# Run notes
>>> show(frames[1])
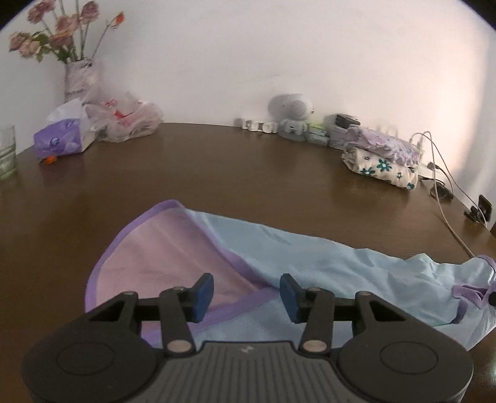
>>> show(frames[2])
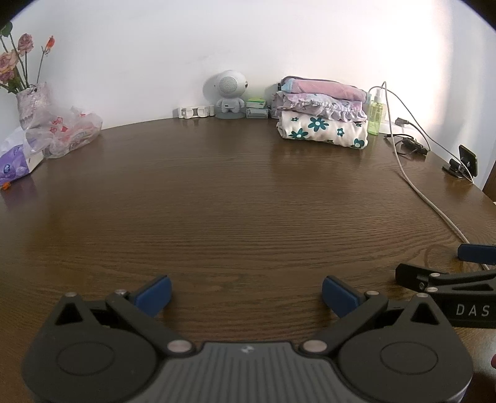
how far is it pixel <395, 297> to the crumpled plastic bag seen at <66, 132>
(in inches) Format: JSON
{"value_in": 28.2}
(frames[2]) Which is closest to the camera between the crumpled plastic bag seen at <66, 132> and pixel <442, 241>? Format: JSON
{"value": "pixel <442, 241>"}
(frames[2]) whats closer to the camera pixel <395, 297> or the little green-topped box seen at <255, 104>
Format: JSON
{"value": "pixel <395, 297>"}
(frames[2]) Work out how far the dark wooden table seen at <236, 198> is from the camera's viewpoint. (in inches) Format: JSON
{"value_in": 9.9}
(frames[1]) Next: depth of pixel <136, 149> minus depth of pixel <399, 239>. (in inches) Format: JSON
{"value_in": 5.7}
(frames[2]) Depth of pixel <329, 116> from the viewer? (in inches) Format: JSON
{"value_in": 13.8}
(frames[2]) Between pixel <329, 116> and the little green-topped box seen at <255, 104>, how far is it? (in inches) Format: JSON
{"value_in": 10.5}
